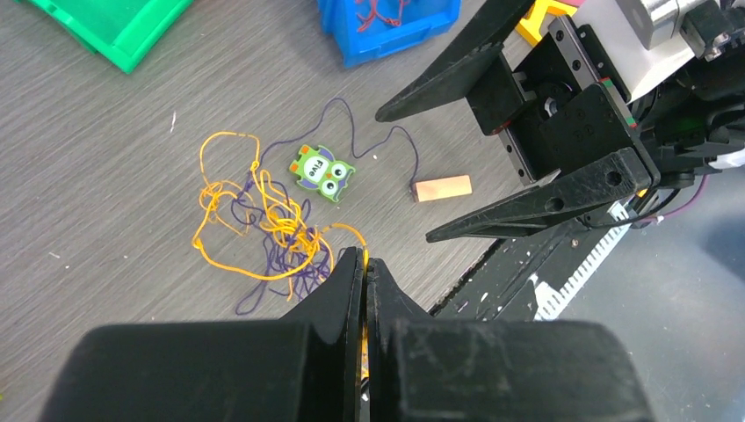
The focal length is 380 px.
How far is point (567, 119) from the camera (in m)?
0.216
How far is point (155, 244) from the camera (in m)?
0.419
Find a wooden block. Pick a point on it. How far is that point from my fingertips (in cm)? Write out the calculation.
Where the fingertips would meet: at (364, 259), depth: about 14.9 cm
Wooden block: at (453, 186), depth: about 49.1 cm
Ahead = object depth - fingertip depth = 49.1 - 14.9 = 34.2 cm
Right of the fingertips: about 10.8 cm
Down from the fingertips: about -5.1 cm
Straight-line distance = sqrt(ahead^2 + right^2 + down^2) = sqrt(34.2^2 + 10.8^2 + (-5.1)^2) = 36.2 cm
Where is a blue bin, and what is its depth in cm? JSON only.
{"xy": [373, 48], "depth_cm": 44.2}
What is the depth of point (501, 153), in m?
0.528
